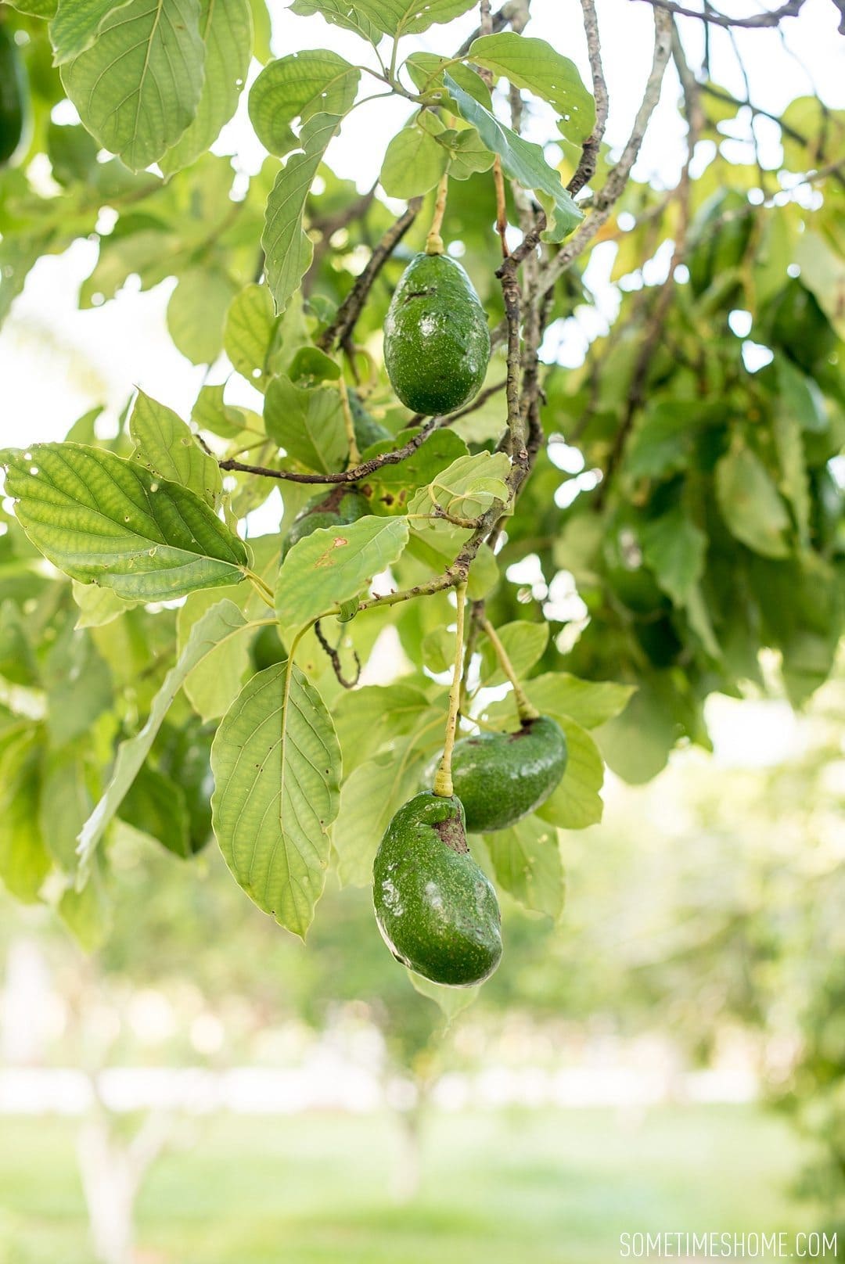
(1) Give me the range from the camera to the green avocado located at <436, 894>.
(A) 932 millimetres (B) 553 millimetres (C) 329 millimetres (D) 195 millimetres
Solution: A
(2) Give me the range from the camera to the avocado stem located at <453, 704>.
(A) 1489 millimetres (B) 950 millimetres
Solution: B
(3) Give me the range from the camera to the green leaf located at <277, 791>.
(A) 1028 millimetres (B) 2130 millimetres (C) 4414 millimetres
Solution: A
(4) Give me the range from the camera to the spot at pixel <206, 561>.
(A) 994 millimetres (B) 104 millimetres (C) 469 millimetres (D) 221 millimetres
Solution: A
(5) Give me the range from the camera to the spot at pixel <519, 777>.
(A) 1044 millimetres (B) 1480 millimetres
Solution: A
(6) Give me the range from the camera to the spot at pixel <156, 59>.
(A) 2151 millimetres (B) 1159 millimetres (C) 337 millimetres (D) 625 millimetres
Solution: B
